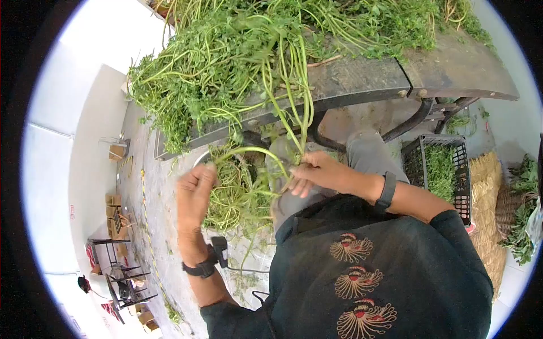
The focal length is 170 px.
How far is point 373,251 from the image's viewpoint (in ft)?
0.70

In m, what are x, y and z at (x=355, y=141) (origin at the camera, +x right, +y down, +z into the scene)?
(0.213, -0.100, 0.516)

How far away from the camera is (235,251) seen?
1124 mm

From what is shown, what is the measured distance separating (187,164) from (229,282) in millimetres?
1063

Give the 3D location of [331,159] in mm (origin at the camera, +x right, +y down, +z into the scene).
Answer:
(76, -24, 294)

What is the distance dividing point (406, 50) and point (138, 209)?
2.63 m

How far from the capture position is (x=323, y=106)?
0.31 meters

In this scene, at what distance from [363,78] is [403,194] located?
0.749 ft

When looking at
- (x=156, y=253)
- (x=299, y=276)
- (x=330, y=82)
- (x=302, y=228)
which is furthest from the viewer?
(x=156, y=253)

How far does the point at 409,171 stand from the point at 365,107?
496mm

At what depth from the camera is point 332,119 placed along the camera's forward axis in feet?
3.60

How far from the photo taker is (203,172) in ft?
0.82

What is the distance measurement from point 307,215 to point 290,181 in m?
0.10

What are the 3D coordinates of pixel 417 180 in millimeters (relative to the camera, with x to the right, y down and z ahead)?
(688, 41, 735)

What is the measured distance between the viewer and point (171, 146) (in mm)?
366

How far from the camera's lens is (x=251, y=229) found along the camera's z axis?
1095 millimetres

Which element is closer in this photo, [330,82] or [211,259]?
[211,259]

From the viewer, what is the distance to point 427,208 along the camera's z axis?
0.755 feet

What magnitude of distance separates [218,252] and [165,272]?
1.91 meters

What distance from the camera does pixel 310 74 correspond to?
1.013ft

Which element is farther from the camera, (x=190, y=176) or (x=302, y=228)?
(x=302, y=228)

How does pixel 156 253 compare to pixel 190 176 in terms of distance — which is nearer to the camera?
pixel 190 176

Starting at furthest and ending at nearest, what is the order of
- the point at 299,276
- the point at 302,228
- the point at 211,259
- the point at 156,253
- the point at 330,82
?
the point at 156,253
the point at 302,228
the point at 330,82
the point at 211,259
the point at 299,276
